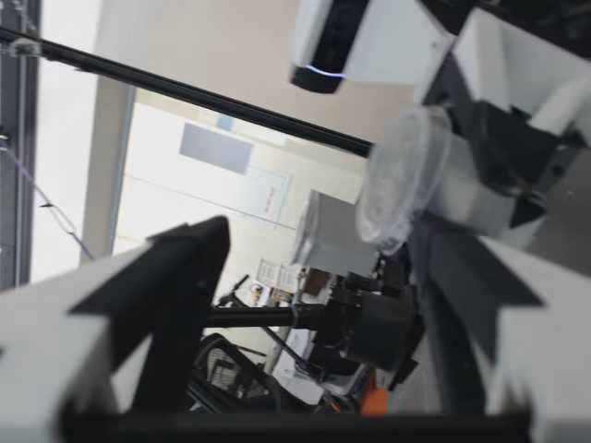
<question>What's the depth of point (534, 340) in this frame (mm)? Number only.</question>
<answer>63</answer>
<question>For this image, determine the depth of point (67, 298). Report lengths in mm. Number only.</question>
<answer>73</answer>
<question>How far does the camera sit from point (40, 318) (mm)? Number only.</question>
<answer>68</answer>
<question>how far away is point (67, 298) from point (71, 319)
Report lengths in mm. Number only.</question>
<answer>6</answer>
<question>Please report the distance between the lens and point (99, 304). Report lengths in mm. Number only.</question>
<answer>72</answer>
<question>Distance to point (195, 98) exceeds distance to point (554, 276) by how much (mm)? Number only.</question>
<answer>868</answer>
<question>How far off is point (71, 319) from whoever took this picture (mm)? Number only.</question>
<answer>68</answer>
